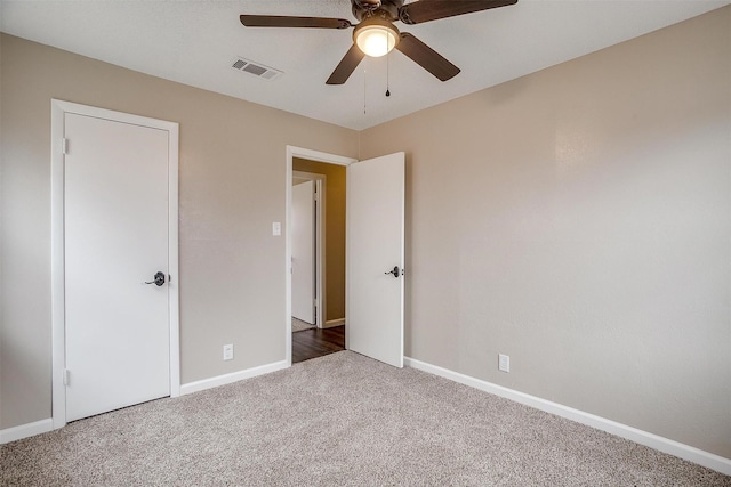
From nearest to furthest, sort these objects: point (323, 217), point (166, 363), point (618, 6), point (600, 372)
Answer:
1. point (618, 6)
2. point (600, 372)
3. point (166, 363)
4. point (323, 217)

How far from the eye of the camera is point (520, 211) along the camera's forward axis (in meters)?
2.66

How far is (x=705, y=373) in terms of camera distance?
6.30ft

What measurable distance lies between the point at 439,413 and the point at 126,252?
8.26ft

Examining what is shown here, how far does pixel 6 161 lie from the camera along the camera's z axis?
6.87ft

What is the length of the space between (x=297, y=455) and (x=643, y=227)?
2455mm

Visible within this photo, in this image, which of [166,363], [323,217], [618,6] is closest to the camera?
[618,6]

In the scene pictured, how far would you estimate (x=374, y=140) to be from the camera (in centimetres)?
384

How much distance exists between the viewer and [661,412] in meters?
2.05

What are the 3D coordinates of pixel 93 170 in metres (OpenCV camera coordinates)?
(-1.86, -0.50, 2.38)

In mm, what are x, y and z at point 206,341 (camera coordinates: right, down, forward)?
(-1320, 814, 2887)

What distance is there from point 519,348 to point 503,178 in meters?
1.33

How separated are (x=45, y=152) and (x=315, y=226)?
3.09 m

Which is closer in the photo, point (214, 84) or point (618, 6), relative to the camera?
point (618, 6)

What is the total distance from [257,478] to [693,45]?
3.35m

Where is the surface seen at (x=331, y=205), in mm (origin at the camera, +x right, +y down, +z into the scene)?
(-479, -536, 4957)

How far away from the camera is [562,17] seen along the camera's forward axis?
76.7 inches

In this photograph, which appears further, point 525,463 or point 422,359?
point 422,359

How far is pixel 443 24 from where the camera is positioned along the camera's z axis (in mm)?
2014

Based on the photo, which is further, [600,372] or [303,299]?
[303,299]

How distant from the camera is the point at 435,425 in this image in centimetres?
231

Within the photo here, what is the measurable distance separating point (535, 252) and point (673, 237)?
78 centimetres

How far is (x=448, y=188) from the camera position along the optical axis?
313 centimetres
